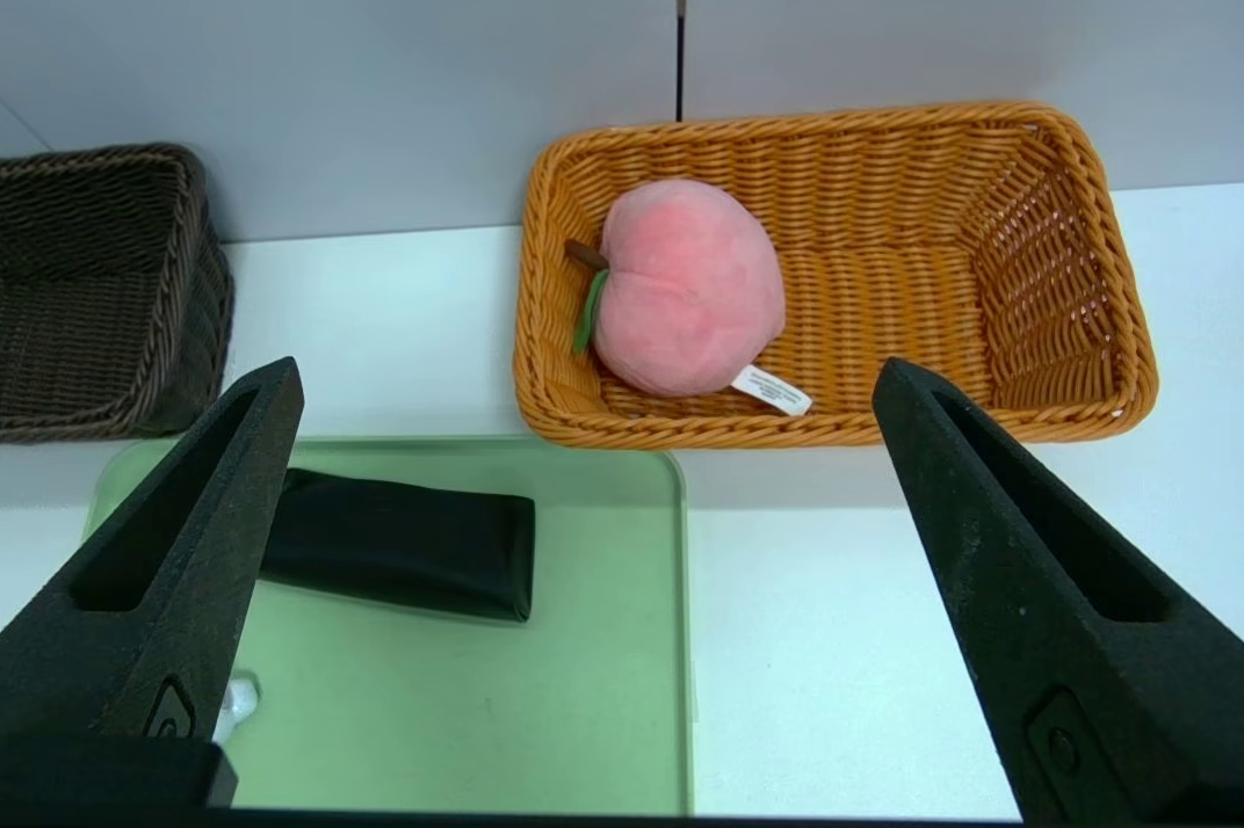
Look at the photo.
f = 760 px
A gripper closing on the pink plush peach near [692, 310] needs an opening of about 99 mm.
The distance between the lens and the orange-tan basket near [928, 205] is 445 mm.
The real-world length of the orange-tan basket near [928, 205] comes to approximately 297 mm.
